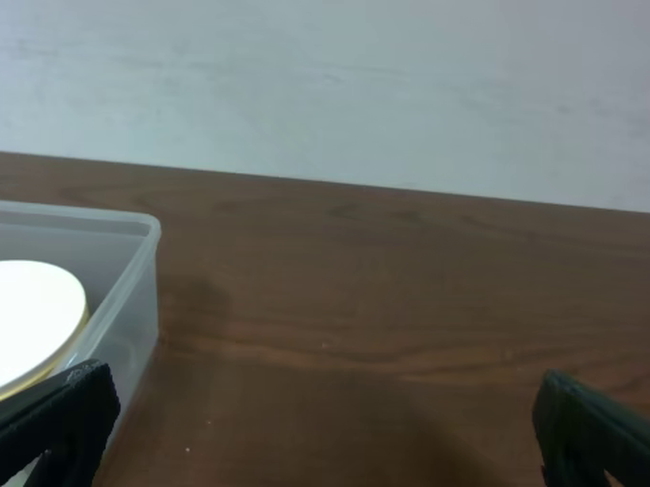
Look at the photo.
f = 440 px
Which is at a greater distance from the camera, the spot at pixel [241, 461] or the spot at pixel [358, 209]? Reply in plain English.

In this photo, of the spot at pixel [241, 461] and the spot at pixel [358, 209], the more distant one is the spot at pixel [358, 209].

Which one is less deep in the scene, the spot at pixel [94, 341] or the spot at pixel [222, 346]? Reply in plain English.

Of the spot at pixel [222, 346] and the spot at pixel [94, 341], the one nearer the lens is the spot at pixel [94, 341].

Depth to the spot at pixel [35, 215], please. No need to be exact. Reply in plain English.

Measured from the camera, the spot at pixel [35, 215] is 0.29 meters away.

How much is the distance from the spot at pixel [358, 209] to the spot at pixel [94, 341]? No need to be exact. Reply in plain English.

Straight-line distance, the spot at pixel [358, 209] to the spot at pixel [94, 341]: 0.39 meters.

how far away is the spot at pixel [35, 215] from the spot at pixel [580, 210]
No need to be exact. Reply in plain English.

The 3D distance between the spot at pixel [580, 210] and the spot at pixel [35, 215] comes to 0.64 meters.

Tell me the distance from the viewpoint to the spot at pixel [580, 210]. No need to be exact. Reply in plain English.

Judging by eye, the spot at pixel [580, 210] is 0.61 meters from the camera.

What's the distance to the spot at pixel [559, 227] from the camera position? No need to be exact. Reply in plain English.

From the lens, the spot at pixel [559, 227] is about 0.56 meters away.

Can you measure the spot at pixel [222, 346] to the spot at pixel [559, 227]? No need to be exact. Reply in plain English.

Going straight from the spot at pixel [222, 346] to the spot at pixel [559, 227] covers 0.45 meters.

